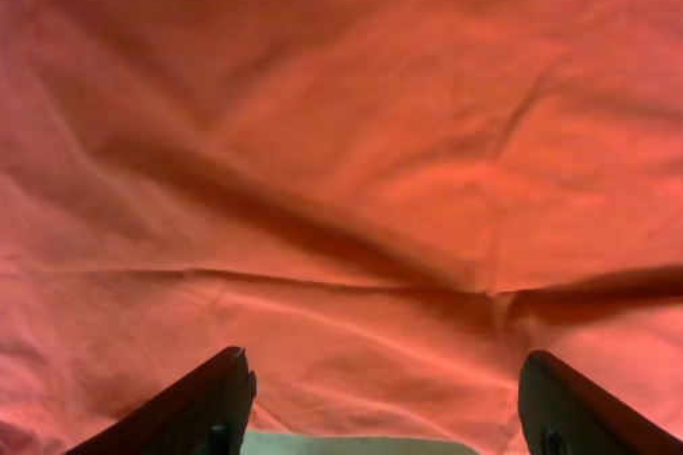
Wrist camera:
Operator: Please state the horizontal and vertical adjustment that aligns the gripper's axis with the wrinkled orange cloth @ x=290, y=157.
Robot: 4.8 centimetres to the left and 0.4 centimetres up
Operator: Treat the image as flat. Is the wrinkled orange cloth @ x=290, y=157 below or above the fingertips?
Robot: above
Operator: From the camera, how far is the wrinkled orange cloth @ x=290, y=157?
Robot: 21.9 centimetres
